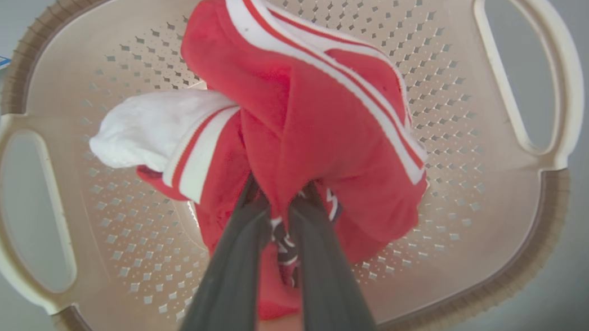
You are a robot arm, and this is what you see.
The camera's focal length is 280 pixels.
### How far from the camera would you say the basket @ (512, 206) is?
6.6 inches.

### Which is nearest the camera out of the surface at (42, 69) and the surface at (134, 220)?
The surface at (42, 69).

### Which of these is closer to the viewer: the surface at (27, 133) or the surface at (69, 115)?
The surface at (27, 133).

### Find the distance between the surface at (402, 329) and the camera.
5.9 inches.

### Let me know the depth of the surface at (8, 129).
5.9 inches.

